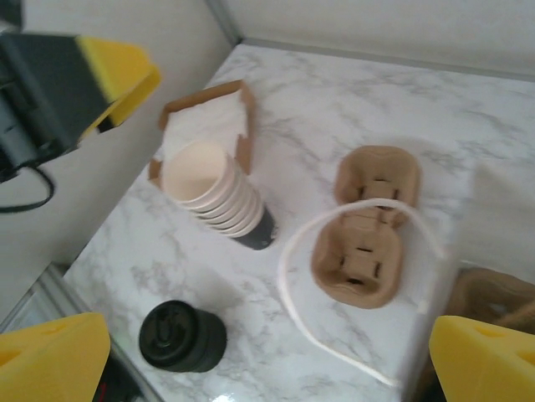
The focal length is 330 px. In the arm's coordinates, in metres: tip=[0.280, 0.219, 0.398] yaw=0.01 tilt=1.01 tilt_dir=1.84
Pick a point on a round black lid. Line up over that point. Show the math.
Round black lid: pixel (170, 328)
Going straight down, the gripper lands at: (386, 380)
Gap right in the image ≈ -0.252 m
Gap up in the image ≈ 0.057 m
Image right, in the arm's axes = (cos(yaw), sin(yaw)) = (cos(0.01), sin(0.01)) = (1.000, 0.010)
Image up, in the arm's axes = (-sin(yaw), cos(yaw)) = (-0.010, 1.000)
Move = gap right * image right + gap up * image up = -0.252 * (1.000, 0.010) + 0.057 * (-0.010, 1.000) = (-0.253, 0.054) m
Goal = tip + move = (0.280, 0.219) + (-0.253, 0.054) = (0.027, 0.273) m
Distance to move = sqrt((-0.253)^2 + 0.054^2) = 0.259 m
Already lined up (within 0.02 m)? 0.259 >= 0.02, so no
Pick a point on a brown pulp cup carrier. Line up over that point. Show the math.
Brown pulp cup carrier: pixel (357, 255)
Going straight down, the gripper lands at: (386, 380)
Gap right in the image ≈ -0.011 m
Gap up in the image ≈ 0.148 m
Image right, in the arm's axes = (cos(yaw), sin(yaw)) = (cos(0.01), sin(0.01)) = (1.000, 0.010)
Image up, in the arm's axes = (-sin(yaw), cos(yaw)) = (-0.010, 1.000)
Move = gap right * image right + gap up * image up = -0.011 * (1.000, 0.010) + 0.148 * (-0.010, 1.000) = (-0.012, 0.148) m
Goal = tip + move = (0.280, 0.219) + (-0.012, 0.148) = (0.268, 0.367) m
Distance to move = sqrt((-0.012)^2 + 0.148^2) = 0.148 m
Already lined up (within 0.02 m)? 0.148 >= 0.02, so no
